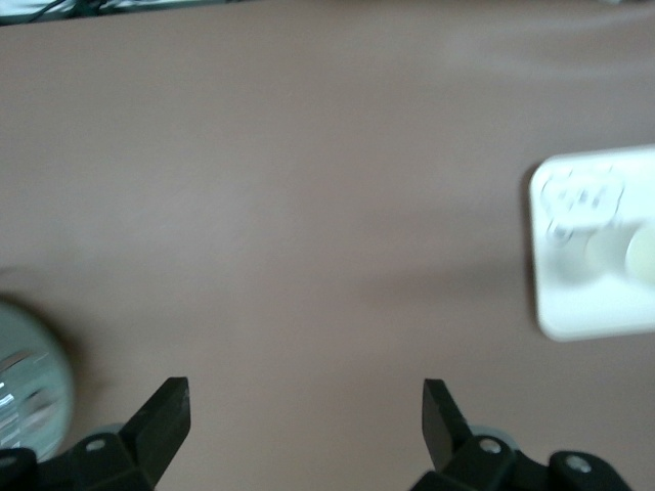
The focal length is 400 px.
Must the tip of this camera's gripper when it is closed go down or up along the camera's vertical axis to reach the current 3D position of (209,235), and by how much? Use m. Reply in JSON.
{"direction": "up", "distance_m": 0.080}

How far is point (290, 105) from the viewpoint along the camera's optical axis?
47.9 centimetres

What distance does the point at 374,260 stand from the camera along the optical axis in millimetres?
494

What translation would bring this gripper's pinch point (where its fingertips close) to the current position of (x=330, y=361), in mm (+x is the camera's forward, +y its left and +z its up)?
(340, -9, -80)

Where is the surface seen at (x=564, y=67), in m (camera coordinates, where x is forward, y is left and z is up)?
(0.476, -0.283, 0.222)

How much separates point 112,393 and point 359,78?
50.5 centimetres

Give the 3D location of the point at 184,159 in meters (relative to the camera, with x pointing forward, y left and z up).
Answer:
(0.484, 0.179, 0.111)

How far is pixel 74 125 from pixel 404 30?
41.8 centimetres

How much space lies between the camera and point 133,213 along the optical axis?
1.605 feet

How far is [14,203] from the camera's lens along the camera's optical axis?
1.601 feet

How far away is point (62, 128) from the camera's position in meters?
0.481

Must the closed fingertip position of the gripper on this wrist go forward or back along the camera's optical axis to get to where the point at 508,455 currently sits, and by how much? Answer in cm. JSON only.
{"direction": "back", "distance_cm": 6.4}

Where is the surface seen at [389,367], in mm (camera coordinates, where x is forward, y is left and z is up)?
(505, -75, -150)

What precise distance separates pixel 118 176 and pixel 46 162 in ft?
0.295

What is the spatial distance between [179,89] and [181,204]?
5.44 inches

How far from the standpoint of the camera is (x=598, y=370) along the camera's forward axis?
506 mm

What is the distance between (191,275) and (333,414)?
0.253 meters

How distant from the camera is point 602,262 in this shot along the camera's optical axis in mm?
488

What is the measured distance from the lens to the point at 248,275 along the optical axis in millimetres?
495

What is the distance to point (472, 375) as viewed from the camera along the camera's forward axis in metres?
0.506

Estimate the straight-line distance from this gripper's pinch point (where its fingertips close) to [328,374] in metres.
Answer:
0.355

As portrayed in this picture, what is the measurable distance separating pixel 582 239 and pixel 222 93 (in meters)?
0.479
